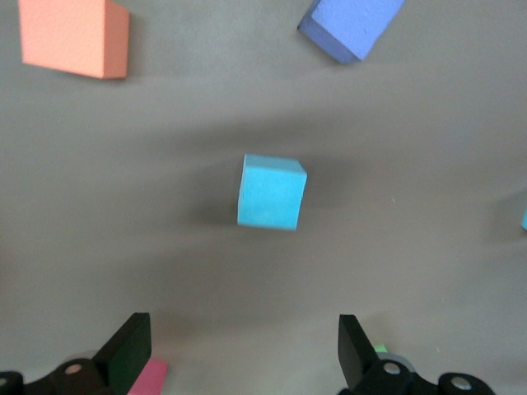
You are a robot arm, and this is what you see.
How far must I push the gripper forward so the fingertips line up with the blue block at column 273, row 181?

0.152 meters more.

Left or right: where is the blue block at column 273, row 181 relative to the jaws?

Easy: right.

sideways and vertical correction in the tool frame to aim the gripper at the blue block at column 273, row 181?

It's 0.018 meters right and 0.068 meters up.

